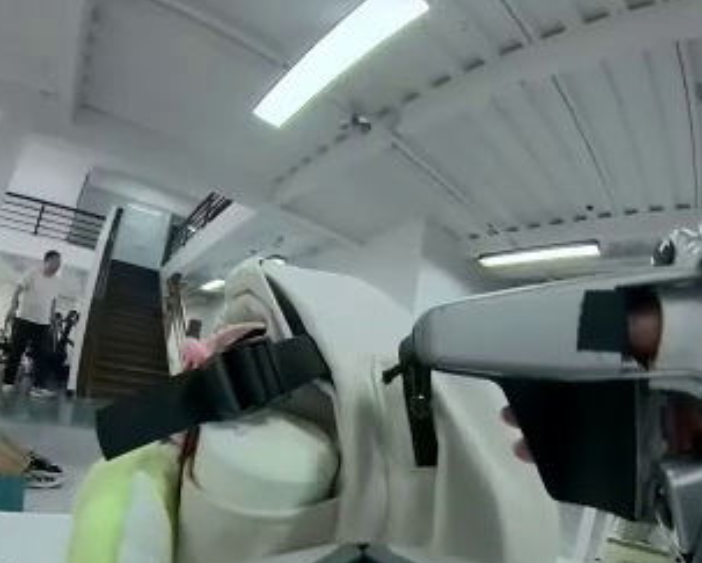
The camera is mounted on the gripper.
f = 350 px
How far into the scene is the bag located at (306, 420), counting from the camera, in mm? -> Depth: 155 millimetres.
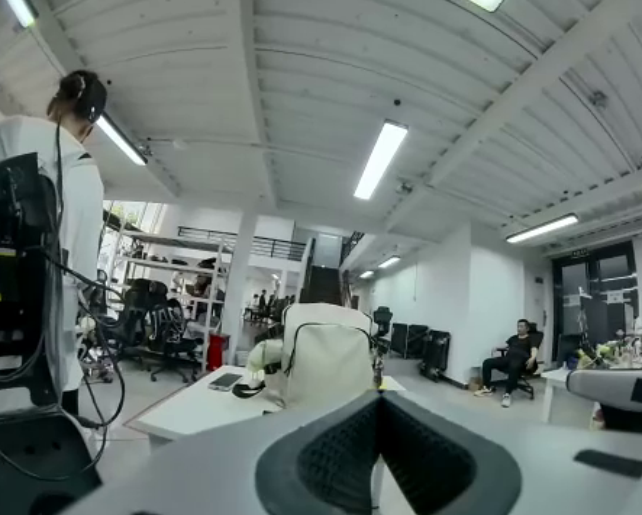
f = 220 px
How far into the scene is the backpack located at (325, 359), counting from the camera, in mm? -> Depth: 581 millimetres.
